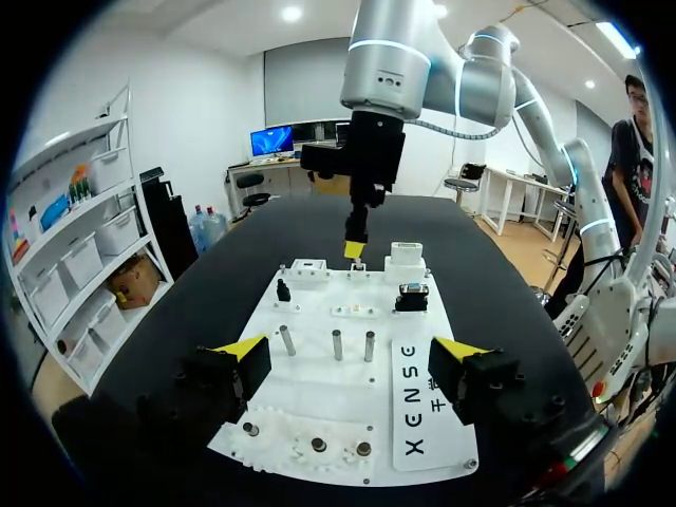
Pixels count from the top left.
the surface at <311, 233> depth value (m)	0.51
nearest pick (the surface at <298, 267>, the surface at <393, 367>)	surface at <393, 367>
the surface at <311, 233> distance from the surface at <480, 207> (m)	3.14
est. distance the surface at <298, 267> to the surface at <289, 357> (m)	0.15
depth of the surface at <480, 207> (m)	2.80
